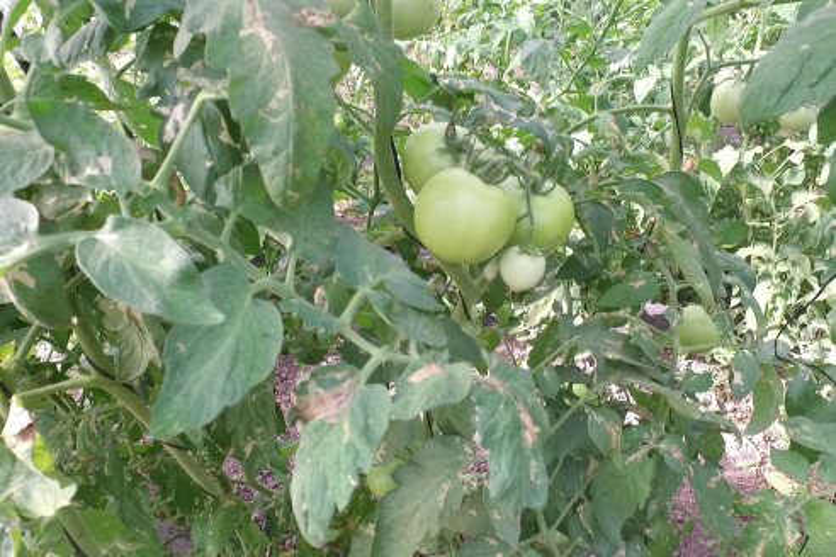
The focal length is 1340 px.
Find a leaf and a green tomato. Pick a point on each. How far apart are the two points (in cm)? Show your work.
Leaf: at (216, 355), depth ≈ 74.1 cm
Green tomato: at (463, 218), depth ≈ 88.3 cm
Gap in the image plane ≈ 16.3 cm
Depth gap = 88.3 - 74.1 = 14.2 cm
Distance = sqrt(gap in the image plane^2 + depth gap^2) = sqrt(16.3^2 + 14.2^2) = 21.6 cm
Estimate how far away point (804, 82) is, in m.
0.828
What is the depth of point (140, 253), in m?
0.713
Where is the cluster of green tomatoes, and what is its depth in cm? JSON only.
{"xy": [483, 213], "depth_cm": 88.9}
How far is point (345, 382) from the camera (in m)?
0.813
